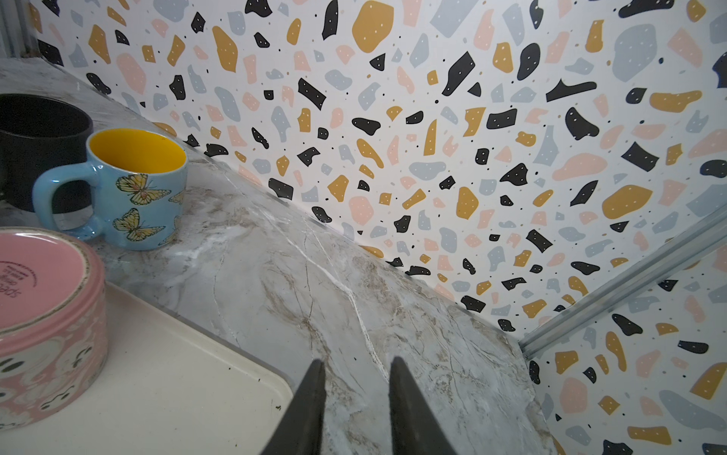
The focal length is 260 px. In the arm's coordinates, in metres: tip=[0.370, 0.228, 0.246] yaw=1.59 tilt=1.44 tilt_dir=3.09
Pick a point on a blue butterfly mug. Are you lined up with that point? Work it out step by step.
Blue butterfly mug: pixel (145, 152)
Spot straight below the gripper: below the image
Gap right in the image ≈ -0.222 m
Gap up in the image ≈ 0.259 m
Image right, in the arm's axes = (cos(yaw), sin(yaw)) = (cos(1.59), sin(1.59)) = (-0.019, 1.000)
Image up, in the arm's axes = (-sin(yaw), cos(yaw)) = (-1.000, -0.019)
Move = gap right × image right + gap up × image up = -0.222 × (-0.019, 1.000) + 0.259 × (-1.000, -0.019) = (-0.255, -0.227) m
Target = tip + move = (0.370, 0.228) + (-0.255, -0.227) = (0.115, 0.001) m
Distance to move = √((-0.255)² + (-0.227)²) = 0.341 m
Lined up (within 0.02 m)? 0.341 ≥ 0.02, so no
